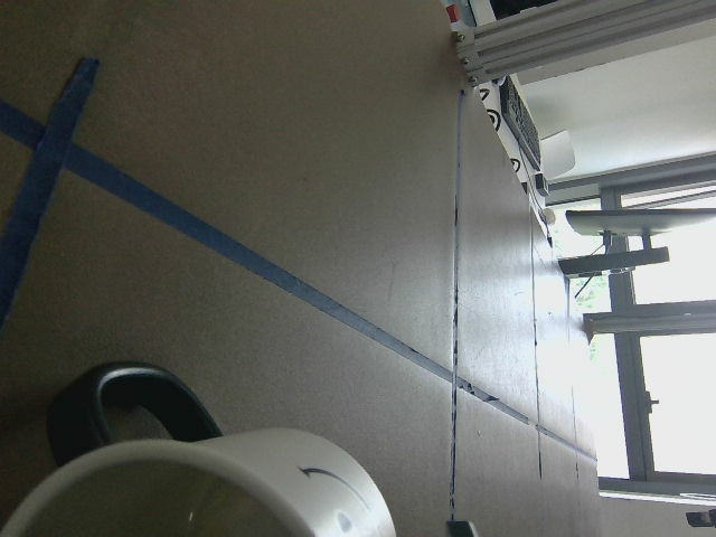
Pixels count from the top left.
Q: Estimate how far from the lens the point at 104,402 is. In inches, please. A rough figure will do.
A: The camera is 7 inches from the point at 104,402.
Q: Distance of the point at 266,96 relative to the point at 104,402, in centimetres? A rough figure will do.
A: Around 18 centimetres.
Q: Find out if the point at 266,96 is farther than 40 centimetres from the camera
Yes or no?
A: No.
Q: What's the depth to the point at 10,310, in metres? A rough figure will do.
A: I'd say 0.16 metres.
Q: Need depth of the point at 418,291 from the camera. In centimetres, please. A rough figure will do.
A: It's roughly 44 centimetres from the lens.
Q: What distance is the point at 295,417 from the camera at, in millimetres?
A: That's 274 millimetres.
